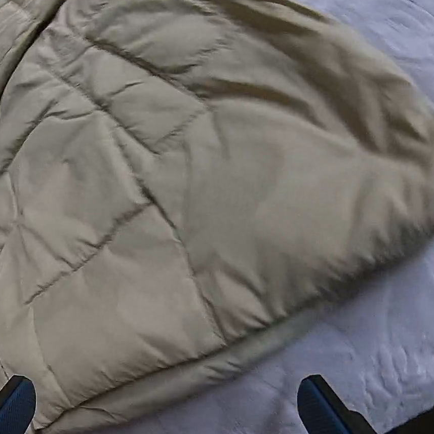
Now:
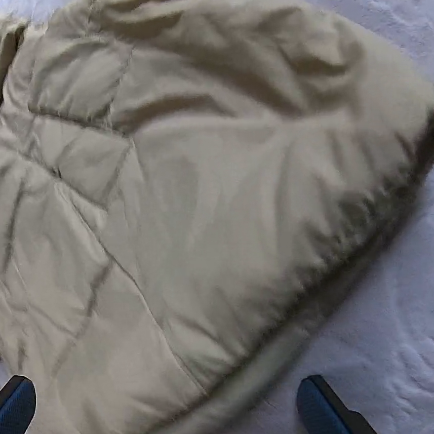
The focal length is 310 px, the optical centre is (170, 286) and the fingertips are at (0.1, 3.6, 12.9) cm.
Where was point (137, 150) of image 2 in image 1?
[214, 116]
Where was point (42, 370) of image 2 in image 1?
[14, 297]
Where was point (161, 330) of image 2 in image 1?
[194, 279]
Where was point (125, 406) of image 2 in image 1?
[130, 345]
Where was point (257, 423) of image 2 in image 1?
[243, 387]
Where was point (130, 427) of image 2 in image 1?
[126, 368]
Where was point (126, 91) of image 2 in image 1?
[220, 63]
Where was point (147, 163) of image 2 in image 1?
[226, 131]
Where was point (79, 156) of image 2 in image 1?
[139, 99]
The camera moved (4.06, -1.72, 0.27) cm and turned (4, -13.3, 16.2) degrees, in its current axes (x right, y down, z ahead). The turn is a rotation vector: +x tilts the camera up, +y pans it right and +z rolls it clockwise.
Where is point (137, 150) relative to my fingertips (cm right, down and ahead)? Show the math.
In image 1: (214, 116)
Lens distortion: large, but it mostly cancels out here
Corrected for the turn = (214, 116) rotated by (-4, 13.3, -16.2) degrees = (239, 121)
Parallax in x = 239 - 137 = 102 px
Pixels from centre = 239 - 170 = 69 px
Depth = (focal length * move right - pixels from centre * move ahead) / parallax = (310 * 4.06 - 69 * 0.27) / 102 = (1258.6 - 18.63) / 102 = 1239.97 / 102 = 12.2 cm
Right of the camera ~ -1.4 cm
Down from the camera ~ -5.8 cm
From the fingertips = (right, down, depth) - fingertips = (-1.4, -5.8, 12.2) - (0.1, 3.6, 12.9) = (-1.5, -9.4, -0.7) cm
Would closing now pinch that exact spot? no
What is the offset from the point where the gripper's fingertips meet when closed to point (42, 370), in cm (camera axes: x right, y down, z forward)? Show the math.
In image 1: (14, 297)
Lens distortion: large, but it mostly cancels out here
Corrected for the turn = (14, 297) rotated by (-4, 13.3, -16.2) degrees = (106, 347)
Parallax in x = 106 - 42 = 64 px
Pixels from centre = 106 - 170 = -64 px
Depth = (focal length * move right - pixels from centre * move ahead) / parallax = (310 * 4.06 - (-64) * 0.27) / 64 = (1258.6 - (-17.28)) / 64 = 1275.88 / 64 = 19.9 cm
Right of the camera ~ -9.1 cm
Down from the camera ~ 5.9 cm
From the fingertips = (right, down, depth) - fingertips = (-9.1, 5.9, 19.9) - (0.1, 3.6, 12.9) = (-9.2, 2.3, 7.0) cm
Would closing now pinch that exact spot? no
